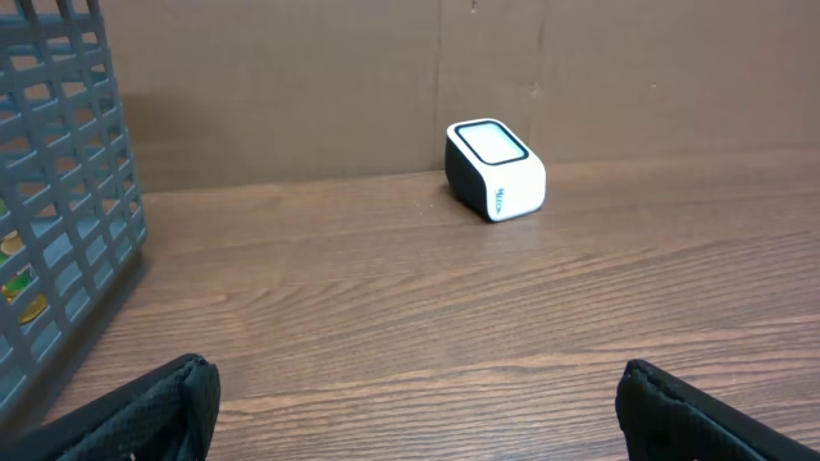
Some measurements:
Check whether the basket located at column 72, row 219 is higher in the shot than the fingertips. yes
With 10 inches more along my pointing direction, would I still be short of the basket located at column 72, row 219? no
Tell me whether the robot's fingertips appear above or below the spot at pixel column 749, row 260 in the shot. below
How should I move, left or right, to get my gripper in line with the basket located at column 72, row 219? left
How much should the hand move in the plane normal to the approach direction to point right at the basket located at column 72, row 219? left by 9.3 inches, down by 1.8 inches
